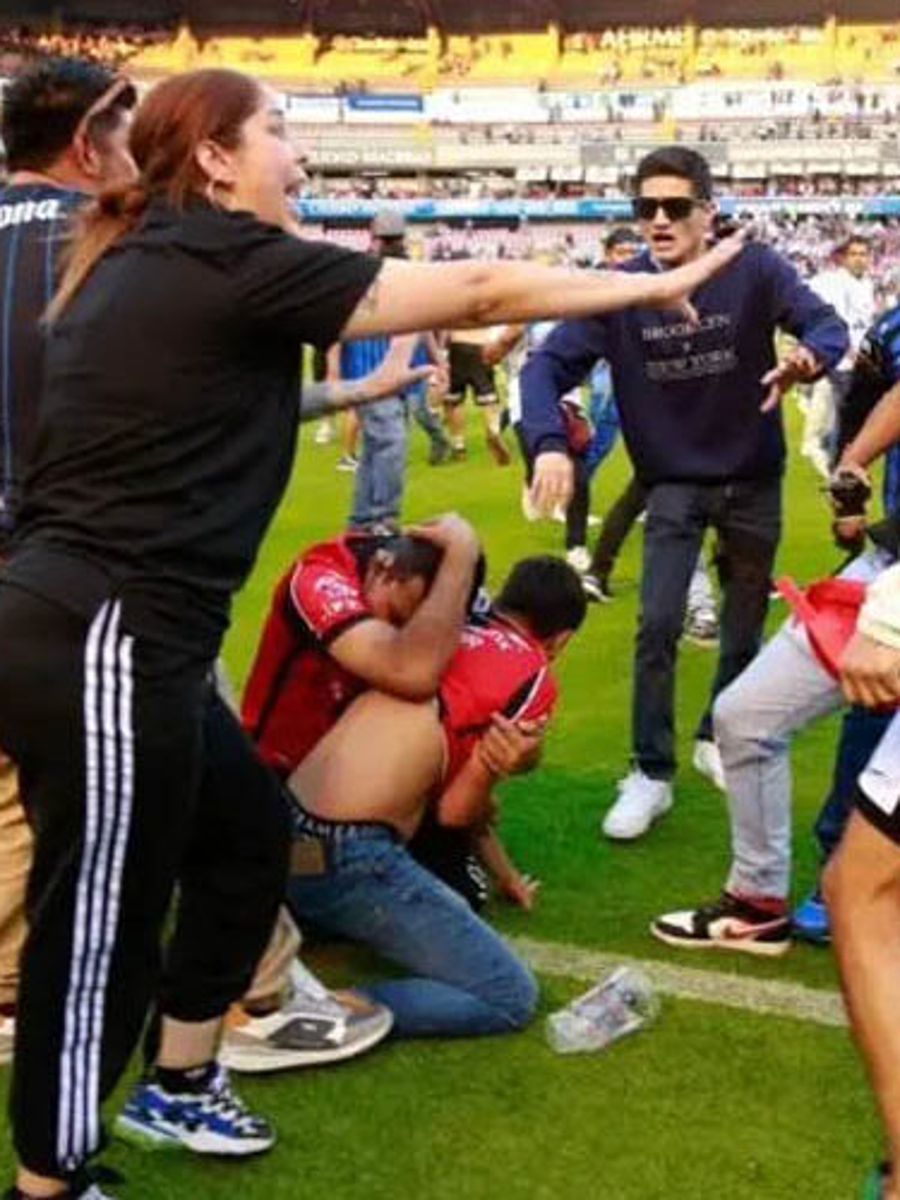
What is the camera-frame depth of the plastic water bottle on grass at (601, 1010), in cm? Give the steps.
Opposite edges: (553, 1050), (652, 982)
Actual size across the view ≈ 27.1 cm
Size in pixels = √((652 - 553)² + (1050 - 982)²) = 120 px
Focal length ≈ 1560 px
Distance from the camera = focal length × actual size / size in pixels = 1560 × 27.1 / 120 = 352.3 cm
